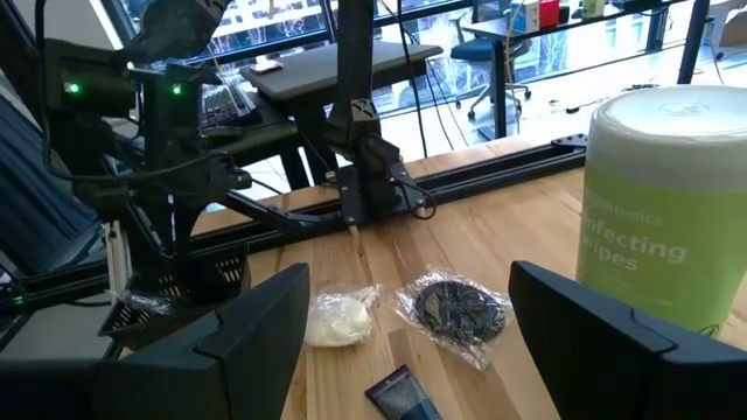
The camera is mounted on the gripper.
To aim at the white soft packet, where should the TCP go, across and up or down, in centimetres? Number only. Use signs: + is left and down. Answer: (+5.3, +18.9)
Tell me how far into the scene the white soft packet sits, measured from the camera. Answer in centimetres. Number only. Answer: 39.6
